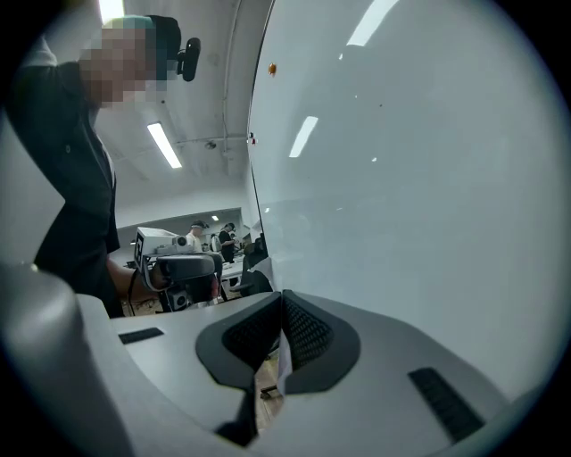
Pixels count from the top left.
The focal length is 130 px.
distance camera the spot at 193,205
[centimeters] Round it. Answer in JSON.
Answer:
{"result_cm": 348}
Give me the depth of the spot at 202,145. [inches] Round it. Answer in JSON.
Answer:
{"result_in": 90}
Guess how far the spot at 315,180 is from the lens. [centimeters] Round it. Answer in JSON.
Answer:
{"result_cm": 18}
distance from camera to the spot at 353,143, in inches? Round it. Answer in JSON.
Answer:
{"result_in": 4}
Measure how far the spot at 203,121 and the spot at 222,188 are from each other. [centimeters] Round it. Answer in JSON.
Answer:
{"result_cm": 213}
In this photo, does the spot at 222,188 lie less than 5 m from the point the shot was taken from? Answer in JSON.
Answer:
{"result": true}
